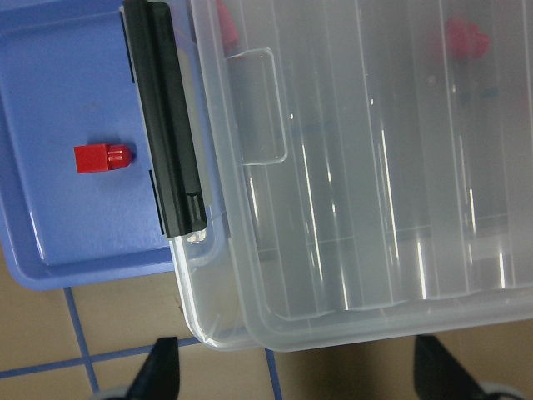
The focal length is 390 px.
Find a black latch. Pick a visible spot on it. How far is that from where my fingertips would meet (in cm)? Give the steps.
Where the fingertips would meet: at (298, 340), depth ≈ 16.0 cm
Black latch: at (151, 39), depth ≈ 28.9 cm
Ahead = object depth - fingertip depth = 28.9 - 16.0 = 12.9 cm
Right of the fingertips ≈ -10.1 cm
Down from the fingertips ≈ -17.9 cm
Distance = sqrt(ahead^2 + right^2 + down^2) = sqrt(12.9^2 + (-10.1)^2 + (-17.9)^2) = 24.3 cm
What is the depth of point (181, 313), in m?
0.500
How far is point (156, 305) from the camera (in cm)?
49.8
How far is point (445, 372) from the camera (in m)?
0.119
